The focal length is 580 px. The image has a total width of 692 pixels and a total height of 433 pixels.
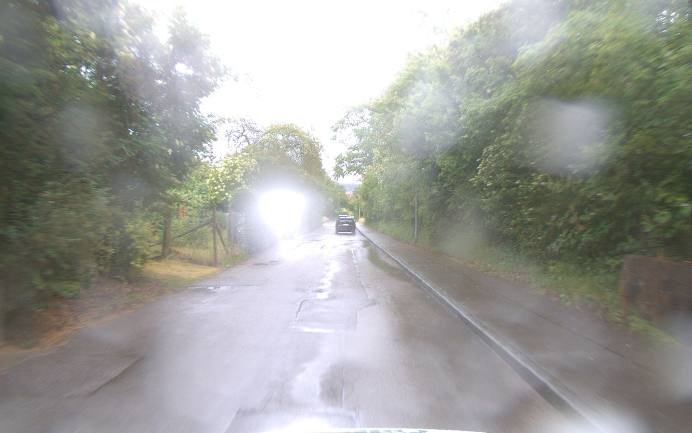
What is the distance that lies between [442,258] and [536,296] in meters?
8.20

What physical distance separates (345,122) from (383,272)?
794 inches

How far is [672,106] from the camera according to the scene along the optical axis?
6.04 metres

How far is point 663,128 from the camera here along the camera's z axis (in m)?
6.55

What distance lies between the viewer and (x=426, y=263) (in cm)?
1622

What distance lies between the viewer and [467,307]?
349 inches

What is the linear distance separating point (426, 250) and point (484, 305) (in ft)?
43.8

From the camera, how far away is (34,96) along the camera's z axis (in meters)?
6.24

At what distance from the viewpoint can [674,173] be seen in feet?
20.2

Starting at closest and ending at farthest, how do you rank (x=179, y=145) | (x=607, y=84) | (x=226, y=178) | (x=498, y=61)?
1. (x=607, y=84)
2. (x=498, y=61)
3. (x=179, y=145)
4. (x=226, y=178)

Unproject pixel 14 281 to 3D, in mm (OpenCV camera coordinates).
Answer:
(-3657, 708, 6306)

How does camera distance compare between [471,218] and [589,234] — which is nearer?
[589,234]

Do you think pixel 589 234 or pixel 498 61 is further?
pixel 498 61

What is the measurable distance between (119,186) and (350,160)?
67.6ft

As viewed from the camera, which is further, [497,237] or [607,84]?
[497,237]

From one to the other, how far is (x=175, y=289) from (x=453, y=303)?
18.2ft

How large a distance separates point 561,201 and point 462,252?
20.5ft

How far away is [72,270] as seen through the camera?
6775 mm

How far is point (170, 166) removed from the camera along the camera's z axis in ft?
38.9

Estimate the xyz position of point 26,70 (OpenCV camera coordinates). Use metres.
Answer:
(-2.71, -1.13, 4.86)

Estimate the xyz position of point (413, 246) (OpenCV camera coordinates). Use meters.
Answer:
(2.66, 1.38, 24.97)

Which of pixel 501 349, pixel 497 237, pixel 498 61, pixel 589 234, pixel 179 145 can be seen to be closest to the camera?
pixel 501 349

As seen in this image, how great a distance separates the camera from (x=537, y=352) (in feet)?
19.3
